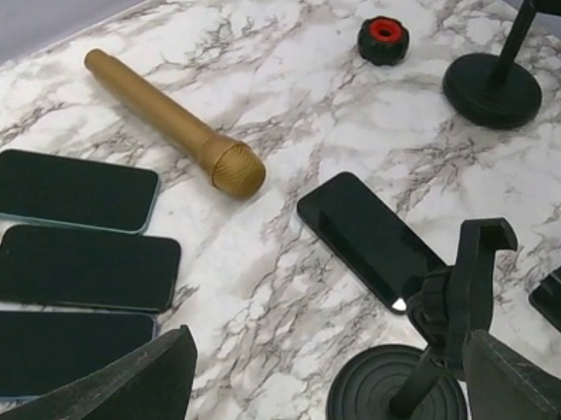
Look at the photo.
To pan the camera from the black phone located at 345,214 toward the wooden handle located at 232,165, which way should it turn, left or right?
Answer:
left
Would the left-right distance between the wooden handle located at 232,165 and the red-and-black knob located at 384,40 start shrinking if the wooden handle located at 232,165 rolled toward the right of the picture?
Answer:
yes
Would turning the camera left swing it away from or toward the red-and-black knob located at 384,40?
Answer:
away from
